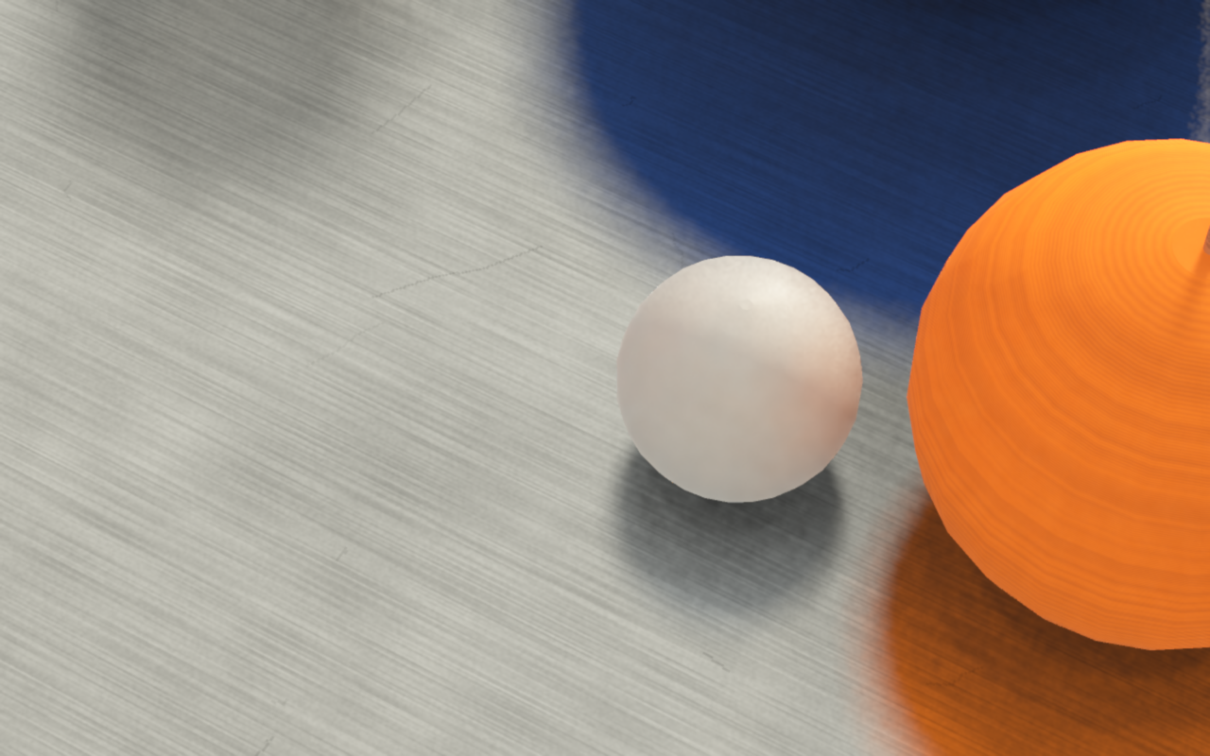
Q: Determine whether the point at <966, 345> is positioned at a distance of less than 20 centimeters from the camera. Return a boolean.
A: False
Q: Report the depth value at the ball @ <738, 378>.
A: 44.0 centimeters.
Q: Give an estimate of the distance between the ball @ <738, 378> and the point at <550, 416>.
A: 5.0 centimeters.
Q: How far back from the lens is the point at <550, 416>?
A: 47.9 centimeters.
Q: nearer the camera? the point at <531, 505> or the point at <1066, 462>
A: The point at <1066, 462>.
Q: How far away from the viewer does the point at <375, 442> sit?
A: 47.5 centimeters.
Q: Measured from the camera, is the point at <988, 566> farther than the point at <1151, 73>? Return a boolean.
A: False
